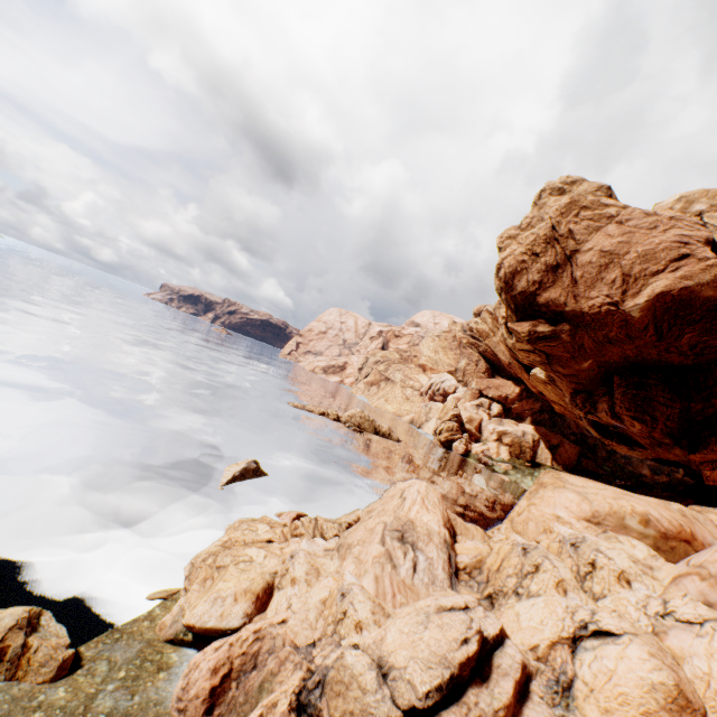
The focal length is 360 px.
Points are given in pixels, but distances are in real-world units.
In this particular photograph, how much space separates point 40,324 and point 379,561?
49110 millimetres

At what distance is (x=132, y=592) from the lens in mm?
10781

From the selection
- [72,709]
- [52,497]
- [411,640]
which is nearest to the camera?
[411,640]

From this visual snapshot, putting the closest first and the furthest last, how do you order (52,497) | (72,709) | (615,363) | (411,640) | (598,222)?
(411,640)
(72,709)
(52,497)
(598,222)
(615,363)

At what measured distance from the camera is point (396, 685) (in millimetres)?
5758

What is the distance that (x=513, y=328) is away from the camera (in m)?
39.8

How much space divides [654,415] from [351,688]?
40.1m

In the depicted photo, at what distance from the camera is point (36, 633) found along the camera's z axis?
813 centimetres

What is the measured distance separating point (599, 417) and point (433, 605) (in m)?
41.0

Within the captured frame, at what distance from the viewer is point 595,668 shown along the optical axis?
6434 millimetres

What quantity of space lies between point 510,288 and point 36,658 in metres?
41.9

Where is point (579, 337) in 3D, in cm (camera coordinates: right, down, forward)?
(2151, -201, 3484)

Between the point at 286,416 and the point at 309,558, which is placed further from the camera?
the point at 286,416

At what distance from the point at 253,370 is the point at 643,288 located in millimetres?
59956

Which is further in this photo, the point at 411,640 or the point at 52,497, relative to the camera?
the point at 52,497

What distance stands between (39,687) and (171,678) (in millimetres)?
2551

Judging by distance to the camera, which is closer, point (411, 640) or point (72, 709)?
point (411, 640)

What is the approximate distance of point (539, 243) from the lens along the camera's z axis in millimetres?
37281

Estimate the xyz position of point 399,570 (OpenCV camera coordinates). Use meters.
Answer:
(0.98, 5.11, 8.62)

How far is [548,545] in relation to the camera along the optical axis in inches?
364

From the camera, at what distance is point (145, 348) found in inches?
1939

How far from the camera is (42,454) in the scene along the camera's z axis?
1602 centimetres

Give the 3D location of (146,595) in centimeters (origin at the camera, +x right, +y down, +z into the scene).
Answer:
(-642, 717, 1084)
